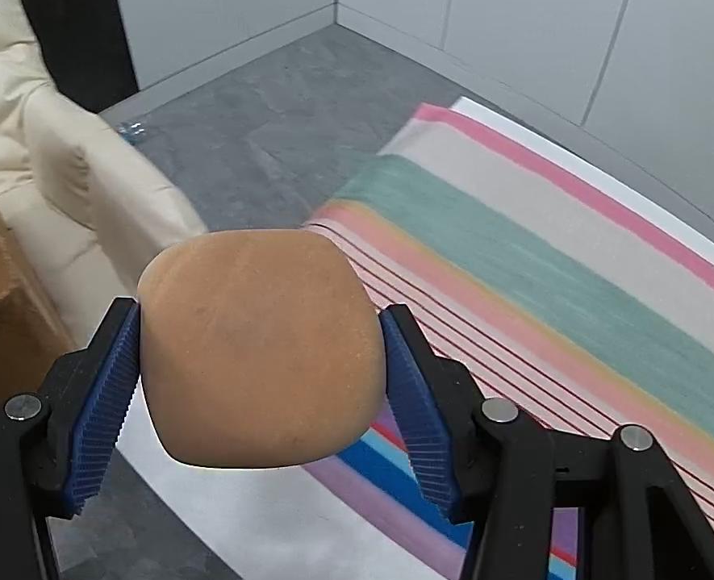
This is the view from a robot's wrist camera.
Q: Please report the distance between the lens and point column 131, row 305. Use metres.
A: Around 0.107 metres.
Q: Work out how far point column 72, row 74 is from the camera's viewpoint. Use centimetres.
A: Estimated at 94.7 centimetres.
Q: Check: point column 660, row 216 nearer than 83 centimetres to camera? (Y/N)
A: Y
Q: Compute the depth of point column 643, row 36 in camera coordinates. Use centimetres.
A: About 89.5 centimetres.
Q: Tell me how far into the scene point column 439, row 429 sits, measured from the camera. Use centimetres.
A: About 8.2 centimetres.
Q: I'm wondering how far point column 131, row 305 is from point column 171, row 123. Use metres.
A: I'd say 1.246 metres.
